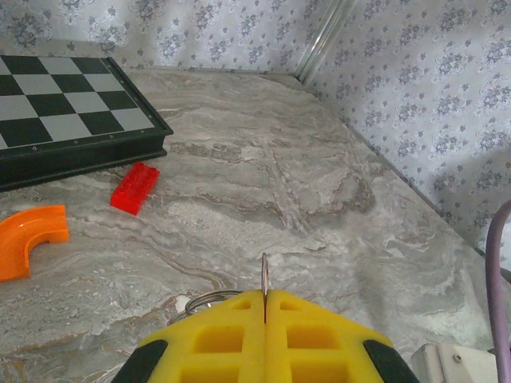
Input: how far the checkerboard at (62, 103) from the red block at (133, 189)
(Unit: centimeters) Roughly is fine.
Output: Just about 14 centimeters.
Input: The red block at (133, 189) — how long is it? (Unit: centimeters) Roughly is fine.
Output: Approximately 6 centimeters.
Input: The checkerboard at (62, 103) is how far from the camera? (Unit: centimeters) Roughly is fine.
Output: About 37 centimeters from the camera.
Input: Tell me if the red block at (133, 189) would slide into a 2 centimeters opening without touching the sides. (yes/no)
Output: no
